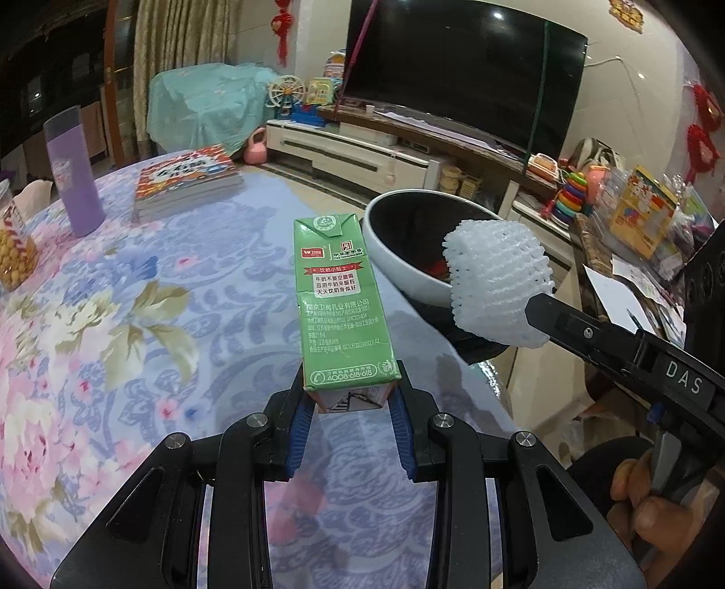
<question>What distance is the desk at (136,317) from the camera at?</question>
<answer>Relative to the camera, the desk at (136,317) sits at a depth of 18.4 centimeters.</answer>
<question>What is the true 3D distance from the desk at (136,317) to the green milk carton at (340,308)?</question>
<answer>The distance from the desk at (136,317) to the green milk carton at (340,308) is 19.4 centimeters.</answer>
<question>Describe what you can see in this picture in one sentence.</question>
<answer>A gripper holds a green carton over a table with a floral cloth, while a second gripper on the right holds a white foam net near a bin, in a living room with a large TV.</answer>
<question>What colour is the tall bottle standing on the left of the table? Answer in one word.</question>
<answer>Purple</answer>
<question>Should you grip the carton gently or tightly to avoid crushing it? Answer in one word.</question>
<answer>Gently</answer>
